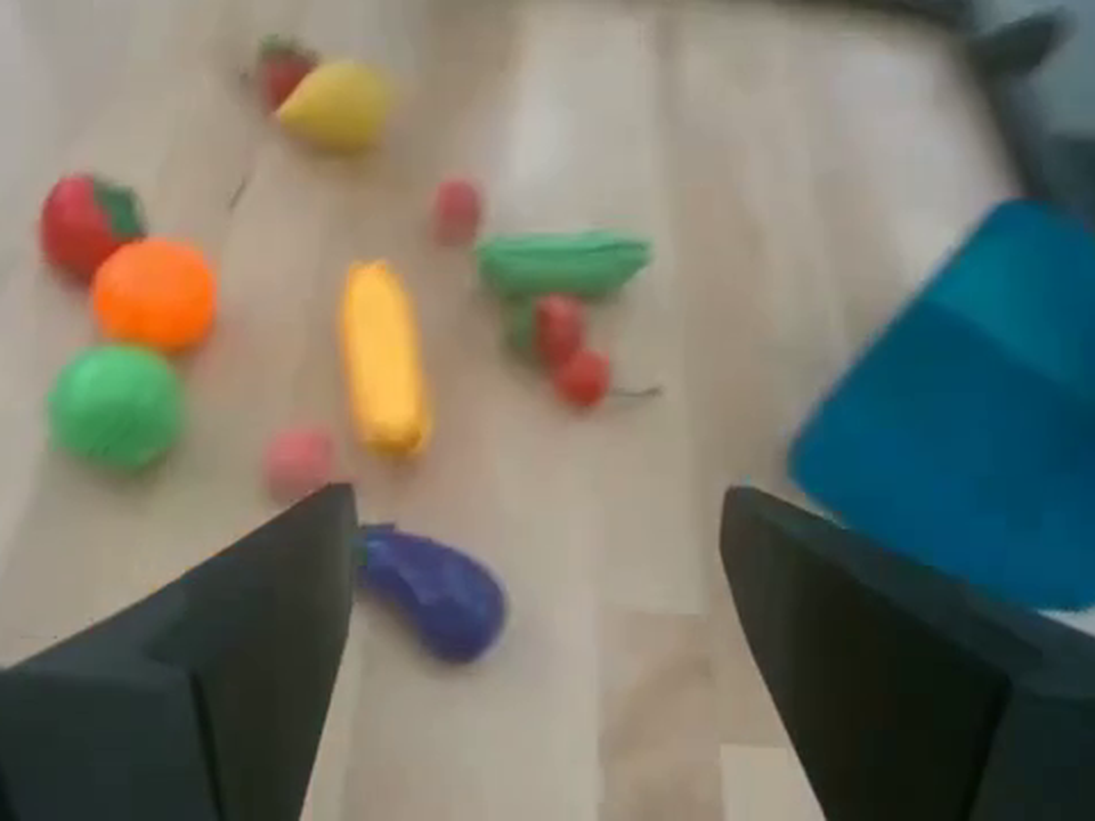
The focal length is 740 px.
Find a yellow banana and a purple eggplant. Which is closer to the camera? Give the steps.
Yellow banana: at (384, 386), depth ≈ 31.3 cm
Purple eggplant: at (420, 573), depth ≈ 27.8 cm
Comparison: 27.8 < 31.3
Closer: purple eggplant
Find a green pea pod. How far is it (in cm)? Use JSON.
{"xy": [587, 263], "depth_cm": 36.9}
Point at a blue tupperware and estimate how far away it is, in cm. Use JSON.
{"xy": [993, 443], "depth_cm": 38.3}
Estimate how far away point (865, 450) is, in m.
0.338
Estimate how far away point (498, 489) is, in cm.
33.1
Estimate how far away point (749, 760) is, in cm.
29.0
